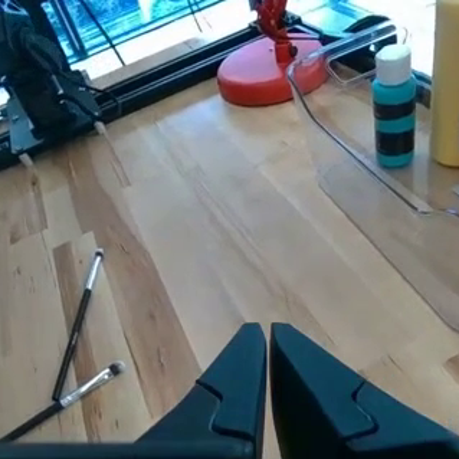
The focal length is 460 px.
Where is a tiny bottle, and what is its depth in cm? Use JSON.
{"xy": [393, 85], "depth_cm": 37.0}
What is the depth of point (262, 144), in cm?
50.3
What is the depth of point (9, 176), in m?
0.603
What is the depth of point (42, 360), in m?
0.367
